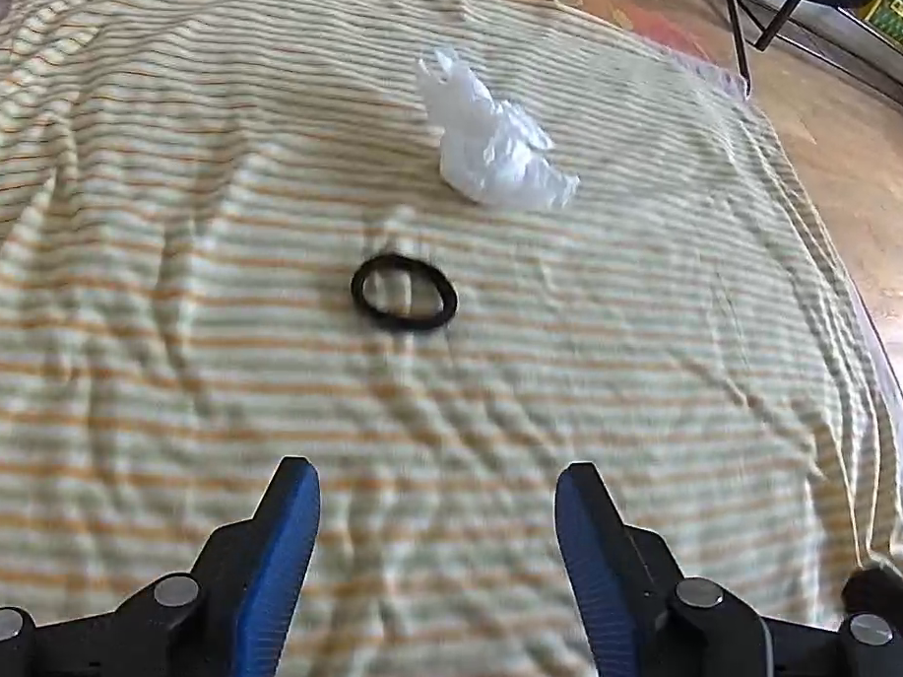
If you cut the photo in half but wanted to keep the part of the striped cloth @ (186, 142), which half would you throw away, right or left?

Right.

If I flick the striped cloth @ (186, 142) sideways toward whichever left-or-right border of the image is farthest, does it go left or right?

Right.

